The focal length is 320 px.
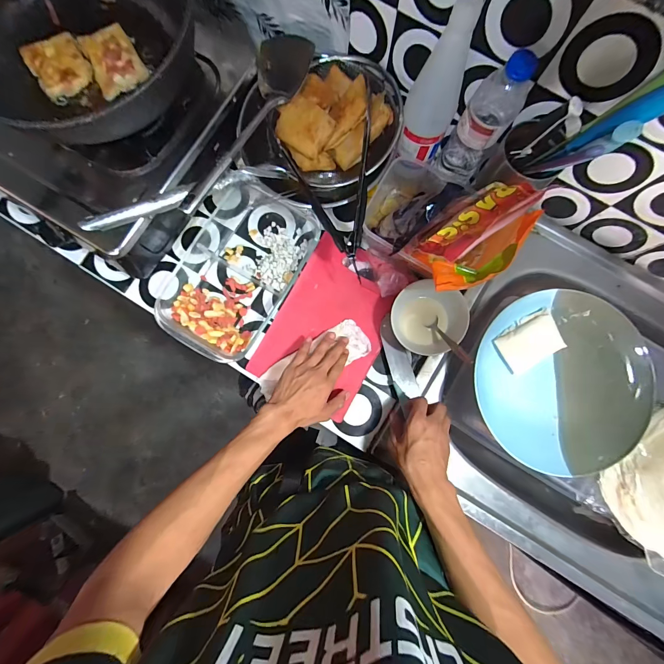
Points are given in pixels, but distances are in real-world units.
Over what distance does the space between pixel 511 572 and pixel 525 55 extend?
5.161ft

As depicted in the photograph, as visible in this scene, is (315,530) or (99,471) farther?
(99,471)

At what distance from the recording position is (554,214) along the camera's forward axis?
0.538 m

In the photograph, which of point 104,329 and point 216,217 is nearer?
point 216,217

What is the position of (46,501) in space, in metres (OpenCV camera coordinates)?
(-1.174, 0.699, 1.306)

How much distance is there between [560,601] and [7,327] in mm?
2677

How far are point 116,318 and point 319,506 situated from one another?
56.10 inches

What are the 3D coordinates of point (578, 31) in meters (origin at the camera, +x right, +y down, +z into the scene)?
(0.262, -0.318, 0.336)

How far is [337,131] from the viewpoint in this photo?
0.493 metres

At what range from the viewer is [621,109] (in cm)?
33.5

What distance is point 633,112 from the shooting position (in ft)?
1.053

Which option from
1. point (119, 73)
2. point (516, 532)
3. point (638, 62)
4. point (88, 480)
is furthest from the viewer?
point (88, 480)

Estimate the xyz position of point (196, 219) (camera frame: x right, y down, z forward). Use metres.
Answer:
(-0.242, -0.200, 0.566)

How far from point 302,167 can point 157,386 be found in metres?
1.258

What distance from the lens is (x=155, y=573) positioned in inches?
11.52

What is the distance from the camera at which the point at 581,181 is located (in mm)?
460

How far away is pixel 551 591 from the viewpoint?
4.015 feet

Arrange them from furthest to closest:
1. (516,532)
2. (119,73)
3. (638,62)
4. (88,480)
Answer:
(88,480) → (516,532) → (119,73) → (638,62)

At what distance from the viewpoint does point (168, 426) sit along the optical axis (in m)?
1.386

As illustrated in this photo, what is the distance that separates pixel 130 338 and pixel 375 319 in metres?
1.289

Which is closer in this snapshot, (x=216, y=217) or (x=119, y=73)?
(x=119, y=73)

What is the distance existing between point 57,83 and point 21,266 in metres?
1.549

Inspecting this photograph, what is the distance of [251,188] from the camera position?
22.33 inches
